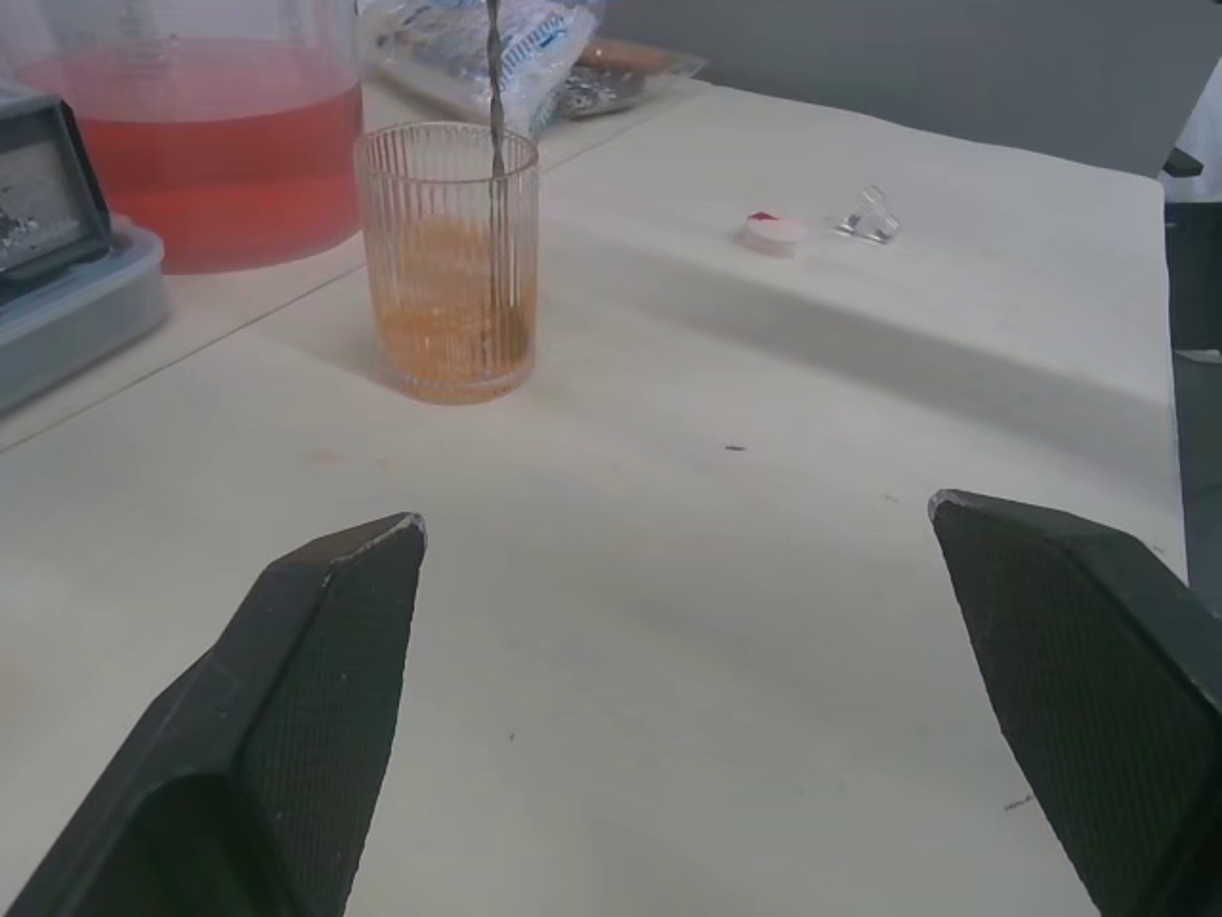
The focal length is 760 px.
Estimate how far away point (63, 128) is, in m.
0.297
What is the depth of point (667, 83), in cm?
70.5
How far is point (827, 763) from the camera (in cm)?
19.7
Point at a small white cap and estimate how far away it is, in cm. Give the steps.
Position in the image: (774, 237)
Endpoints: (743, 228), (802, 243)
Apparent size = √((802 − 743)² + (243 − 228)²) = 61 px
True size ≈ 3.6 cm
Depth = focal length × true size ÷ apparent size = 760 × 3.6 ÷ 61 = 44.9 cm
